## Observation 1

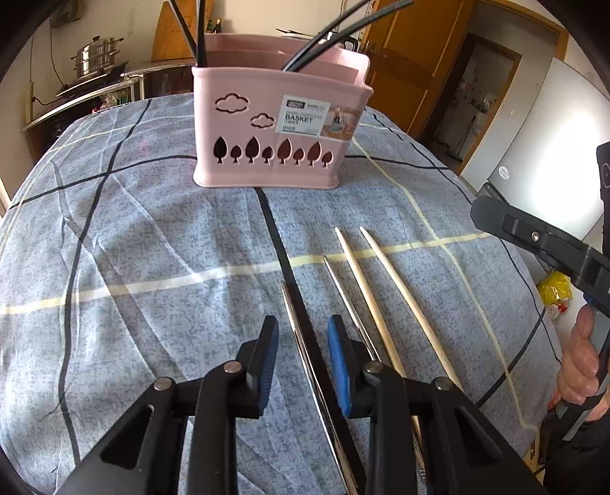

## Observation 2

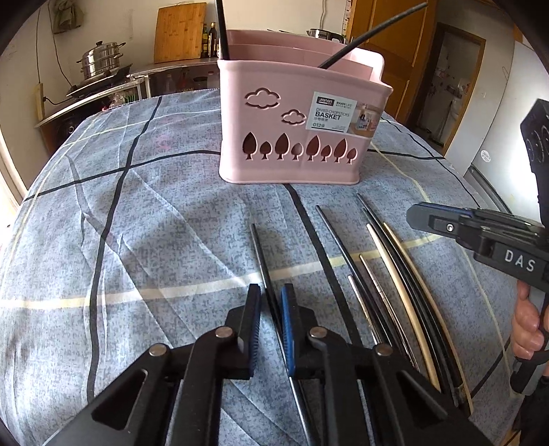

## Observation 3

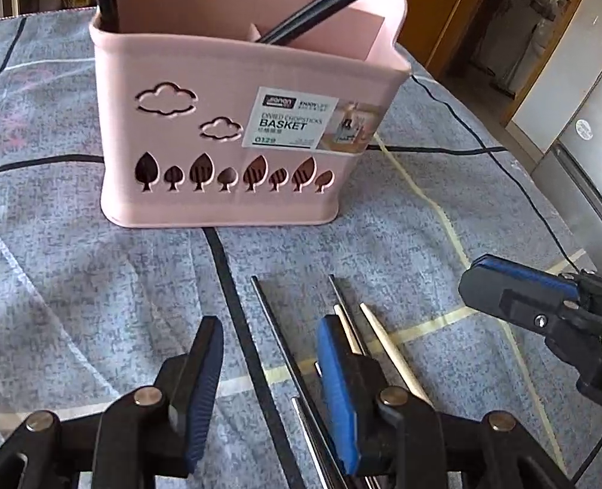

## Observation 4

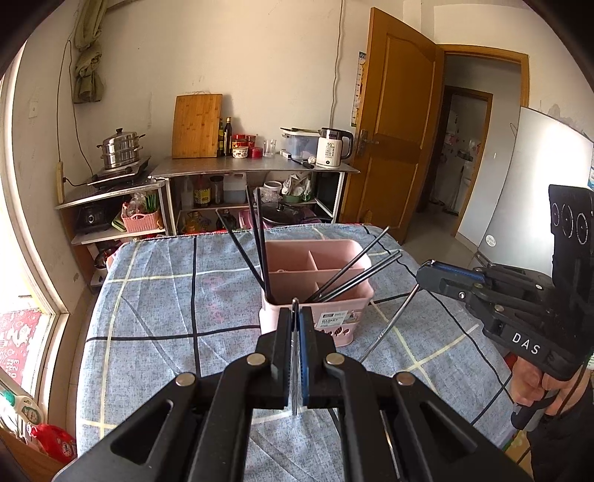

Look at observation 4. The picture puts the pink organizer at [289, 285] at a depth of 30.6 cm.
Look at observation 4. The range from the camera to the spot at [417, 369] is 30.4 cm.
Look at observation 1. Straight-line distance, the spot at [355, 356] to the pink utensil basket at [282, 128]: 17.2 cm.
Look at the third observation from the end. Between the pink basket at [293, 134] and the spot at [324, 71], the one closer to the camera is the spot at [324, 71].
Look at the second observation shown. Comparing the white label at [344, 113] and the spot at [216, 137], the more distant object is the spot at [216, 137].
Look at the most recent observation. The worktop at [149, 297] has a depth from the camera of 37.0 cm.
